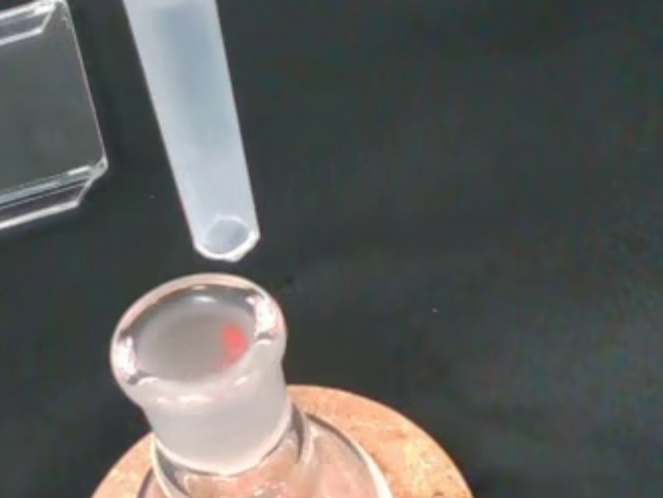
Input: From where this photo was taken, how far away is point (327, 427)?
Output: 220 mm
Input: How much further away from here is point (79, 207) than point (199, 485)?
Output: 153 mm
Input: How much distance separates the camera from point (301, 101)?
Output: 363 mm
